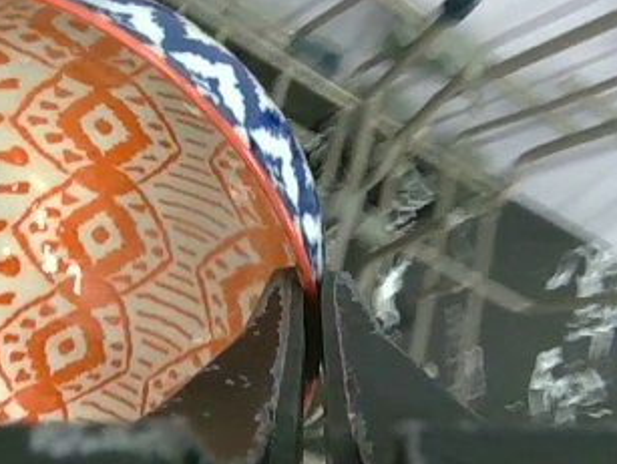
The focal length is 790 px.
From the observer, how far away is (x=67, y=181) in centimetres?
17.1

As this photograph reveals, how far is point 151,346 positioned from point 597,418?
0.30 metres

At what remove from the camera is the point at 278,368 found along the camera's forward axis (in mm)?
97

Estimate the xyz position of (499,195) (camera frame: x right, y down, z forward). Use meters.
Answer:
(0.083, -0.016, 0.339)

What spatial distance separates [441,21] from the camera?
9.90 inches

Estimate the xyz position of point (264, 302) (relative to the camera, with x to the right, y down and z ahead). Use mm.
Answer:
(-7, 11, 126)

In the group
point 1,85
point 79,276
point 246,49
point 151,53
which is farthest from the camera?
point 246,49

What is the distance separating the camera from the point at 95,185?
17.2 cm

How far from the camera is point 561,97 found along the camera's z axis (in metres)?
0.30

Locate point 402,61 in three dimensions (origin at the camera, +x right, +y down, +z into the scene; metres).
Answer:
(0.034, -0.061, 0.278)

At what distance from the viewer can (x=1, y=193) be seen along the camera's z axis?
0.17 meters

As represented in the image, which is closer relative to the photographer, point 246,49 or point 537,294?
point 246,49

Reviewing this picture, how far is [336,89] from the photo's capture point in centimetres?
30.5

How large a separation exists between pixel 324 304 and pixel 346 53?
0.651 ft

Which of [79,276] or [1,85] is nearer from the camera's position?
[1,85]

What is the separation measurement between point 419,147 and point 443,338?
9.0cm

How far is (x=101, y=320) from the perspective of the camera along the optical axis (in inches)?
7.01

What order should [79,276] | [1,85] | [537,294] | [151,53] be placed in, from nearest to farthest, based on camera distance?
[151,53] < [1,85] < [79,276] < [537,294]

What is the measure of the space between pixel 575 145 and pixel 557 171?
5.9 centimetres

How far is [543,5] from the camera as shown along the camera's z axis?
26.3cm

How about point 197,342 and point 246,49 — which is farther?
point 246,49

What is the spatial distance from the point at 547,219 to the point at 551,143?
0.320ft

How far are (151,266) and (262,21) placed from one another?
142 mm
